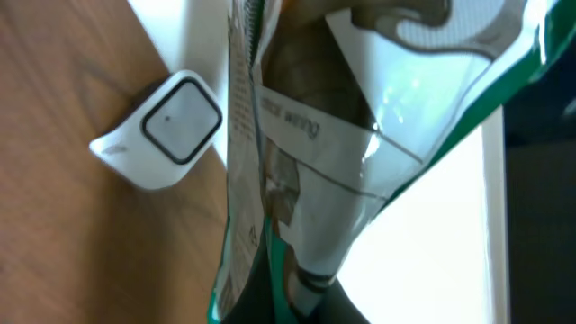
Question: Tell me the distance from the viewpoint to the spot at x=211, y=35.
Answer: 396 mm

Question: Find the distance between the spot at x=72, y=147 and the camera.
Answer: 299 mm

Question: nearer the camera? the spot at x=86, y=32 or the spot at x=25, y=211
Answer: the spot at x=25, y=211

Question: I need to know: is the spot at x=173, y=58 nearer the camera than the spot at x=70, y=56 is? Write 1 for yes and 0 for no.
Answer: 0

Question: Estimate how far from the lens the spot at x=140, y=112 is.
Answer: 294 mm

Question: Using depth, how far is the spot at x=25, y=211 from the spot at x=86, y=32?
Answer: 197 mm

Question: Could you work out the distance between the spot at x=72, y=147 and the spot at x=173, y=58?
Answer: 176 mm

